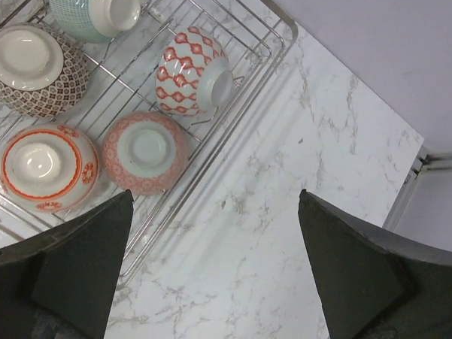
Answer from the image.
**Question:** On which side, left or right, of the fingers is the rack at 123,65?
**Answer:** left

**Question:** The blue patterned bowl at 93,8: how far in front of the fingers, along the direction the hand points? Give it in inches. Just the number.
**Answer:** 10.4

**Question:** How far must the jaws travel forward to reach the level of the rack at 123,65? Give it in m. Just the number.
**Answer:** 0.307

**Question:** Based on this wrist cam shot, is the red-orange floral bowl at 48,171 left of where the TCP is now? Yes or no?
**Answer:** Yes

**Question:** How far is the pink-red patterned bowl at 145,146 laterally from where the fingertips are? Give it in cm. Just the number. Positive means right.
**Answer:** -8.4

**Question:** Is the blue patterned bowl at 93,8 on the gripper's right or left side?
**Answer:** left

